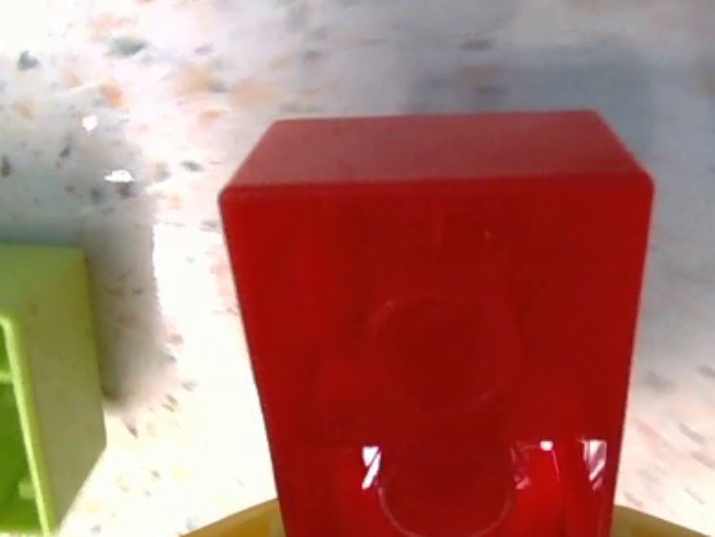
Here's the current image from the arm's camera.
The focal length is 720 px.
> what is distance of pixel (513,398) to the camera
64 millimeters
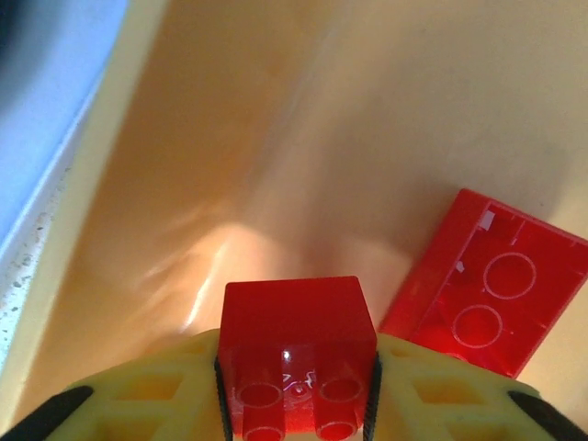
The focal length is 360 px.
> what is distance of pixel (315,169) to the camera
114 millimeters
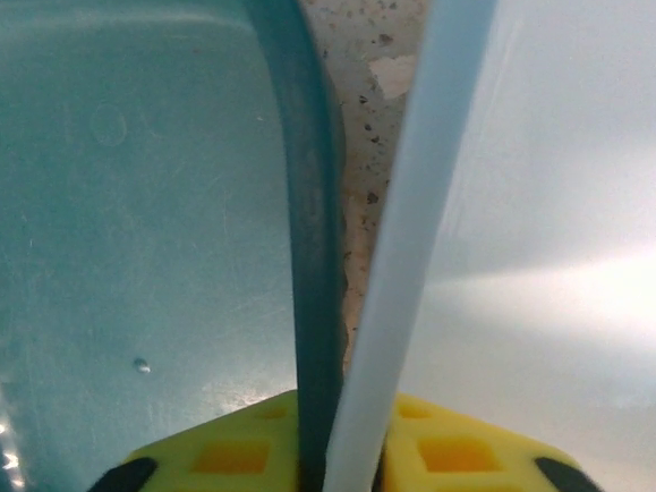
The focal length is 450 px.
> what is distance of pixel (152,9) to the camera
118 millimeters
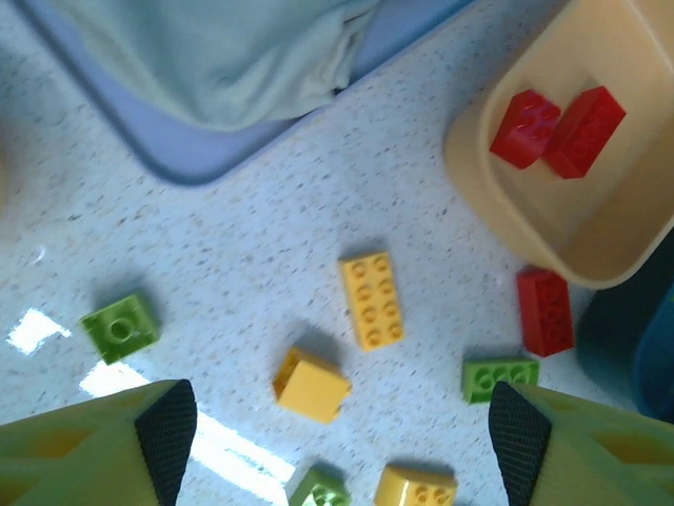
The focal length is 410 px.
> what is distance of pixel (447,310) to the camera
316 millimeters
